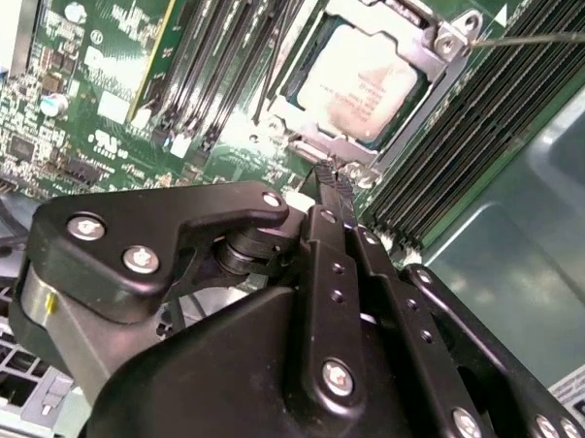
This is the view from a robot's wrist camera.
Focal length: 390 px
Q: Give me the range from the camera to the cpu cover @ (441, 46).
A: ~16.2 centimetres.
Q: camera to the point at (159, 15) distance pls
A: ~16.4 centimetres.
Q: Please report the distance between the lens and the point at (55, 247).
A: ~6.5 centimetres.
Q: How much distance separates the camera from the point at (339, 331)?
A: ~7.3 centimetres.
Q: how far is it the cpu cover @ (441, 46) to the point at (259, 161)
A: ~9.9 centimetres.
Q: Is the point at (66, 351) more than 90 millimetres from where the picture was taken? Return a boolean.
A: False
